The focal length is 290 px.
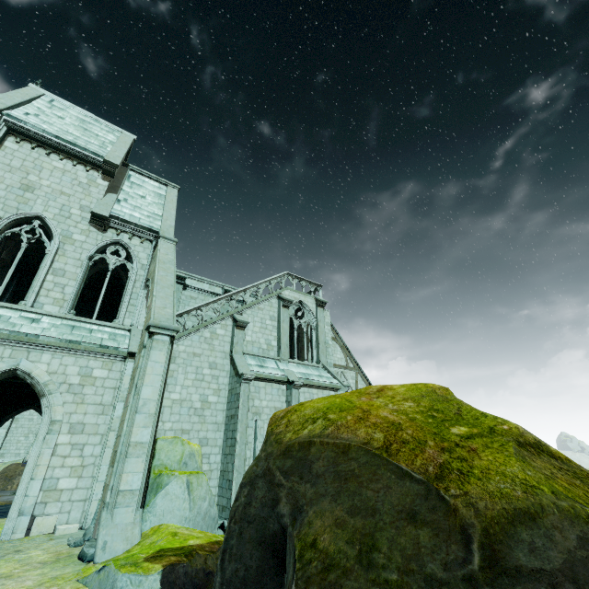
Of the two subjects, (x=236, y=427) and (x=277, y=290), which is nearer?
(x=236, y=427)

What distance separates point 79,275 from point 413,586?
15.2m

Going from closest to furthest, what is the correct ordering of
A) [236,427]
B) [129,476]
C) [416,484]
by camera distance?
[416,484]
[129,476]
[236,427]

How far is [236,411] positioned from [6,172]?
14.9 meters

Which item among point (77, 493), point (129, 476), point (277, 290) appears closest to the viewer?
point (129, 476)

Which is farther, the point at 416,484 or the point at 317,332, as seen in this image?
the point at 317,332

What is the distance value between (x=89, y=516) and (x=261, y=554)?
9.54 m

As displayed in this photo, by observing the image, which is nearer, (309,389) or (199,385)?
(199,385)

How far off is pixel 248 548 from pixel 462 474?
2.80 m

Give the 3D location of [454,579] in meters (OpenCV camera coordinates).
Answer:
(1.19, 2.13, 2.20)

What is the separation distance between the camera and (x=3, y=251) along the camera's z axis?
1403 centimetres

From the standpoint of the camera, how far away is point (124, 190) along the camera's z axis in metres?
17.2

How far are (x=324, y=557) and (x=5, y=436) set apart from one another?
4861 centimetres

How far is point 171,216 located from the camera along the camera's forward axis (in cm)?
1750

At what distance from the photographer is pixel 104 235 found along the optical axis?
14.4 metres

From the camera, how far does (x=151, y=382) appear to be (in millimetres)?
8672

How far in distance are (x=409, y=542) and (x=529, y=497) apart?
43.0 inches

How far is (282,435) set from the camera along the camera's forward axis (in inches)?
181

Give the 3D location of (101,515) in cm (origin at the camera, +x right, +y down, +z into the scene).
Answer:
(-463, 532, 707)

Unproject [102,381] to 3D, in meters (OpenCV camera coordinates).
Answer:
(-7.49, 3.39, 11.49)

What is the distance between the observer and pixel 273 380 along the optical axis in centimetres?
1630

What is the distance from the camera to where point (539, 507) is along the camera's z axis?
94.9 inches

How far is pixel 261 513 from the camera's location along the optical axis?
12.8 feet
